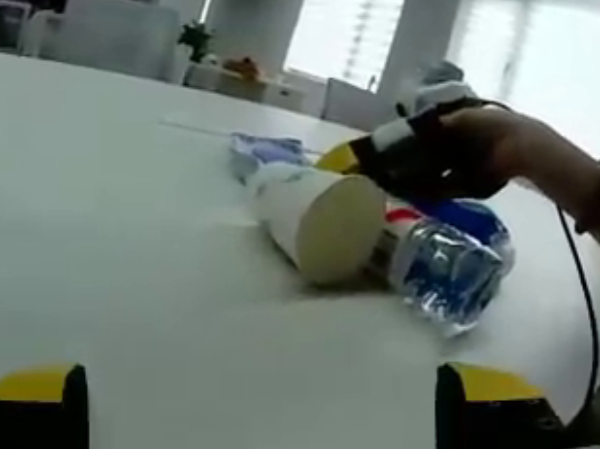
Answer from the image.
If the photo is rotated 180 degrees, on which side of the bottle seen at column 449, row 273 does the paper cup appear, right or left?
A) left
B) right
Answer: B
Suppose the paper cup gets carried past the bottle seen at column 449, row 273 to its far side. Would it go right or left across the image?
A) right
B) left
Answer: A
